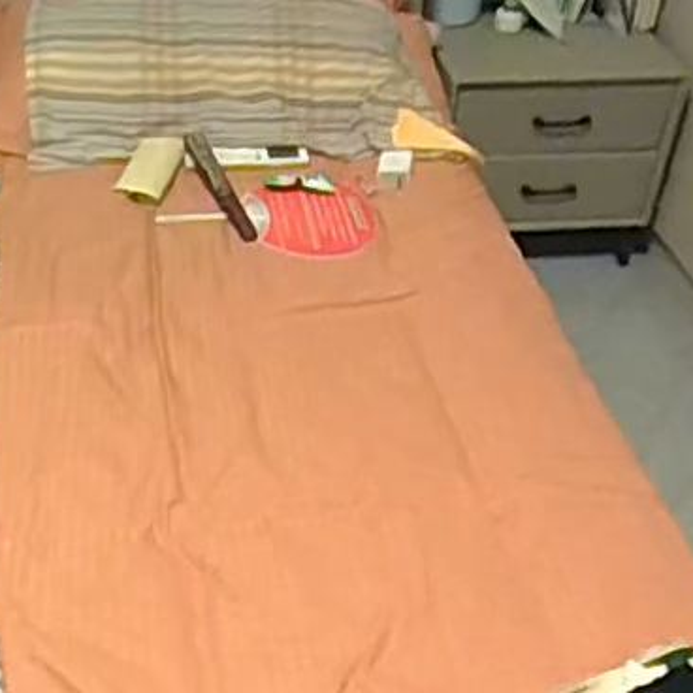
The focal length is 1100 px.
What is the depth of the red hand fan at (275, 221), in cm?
163.0
